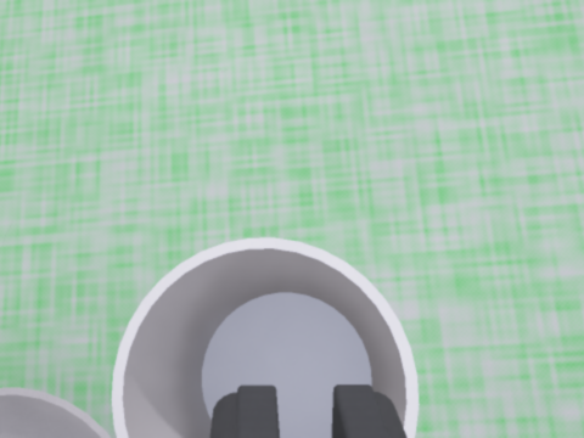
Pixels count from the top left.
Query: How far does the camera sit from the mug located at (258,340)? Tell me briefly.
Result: Maybe 261 mm.
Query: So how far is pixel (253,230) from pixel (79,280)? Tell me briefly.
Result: Approximately 89 mm.
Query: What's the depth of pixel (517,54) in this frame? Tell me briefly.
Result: 292 mm.
